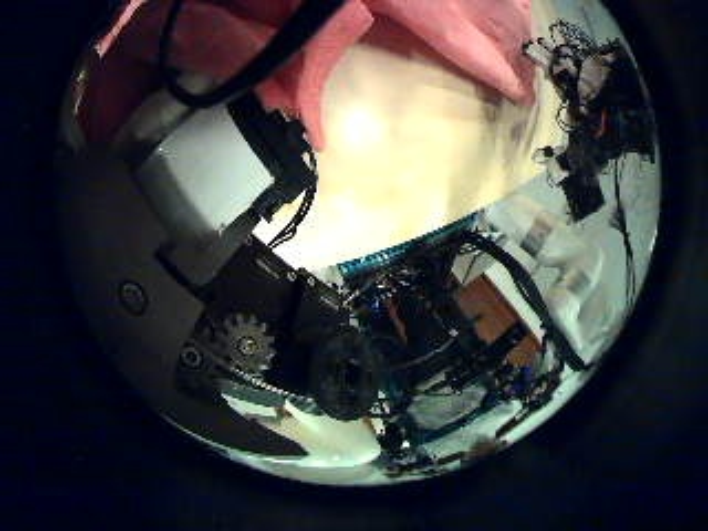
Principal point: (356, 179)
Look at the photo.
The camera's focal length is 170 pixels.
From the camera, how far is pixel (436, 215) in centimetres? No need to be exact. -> The depth is 21cm.
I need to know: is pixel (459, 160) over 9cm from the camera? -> yes
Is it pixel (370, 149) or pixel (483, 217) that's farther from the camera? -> Farther: pixel (483, 217)
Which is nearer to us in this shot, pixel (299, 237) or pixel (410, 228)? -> Closer: pixel (299, 237)
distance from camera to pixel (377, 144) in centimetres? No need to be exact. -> Roughly 15cm from the viewpoint.
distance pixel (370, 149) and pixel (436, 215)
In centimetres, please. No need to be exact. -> That's roughly 14cm.
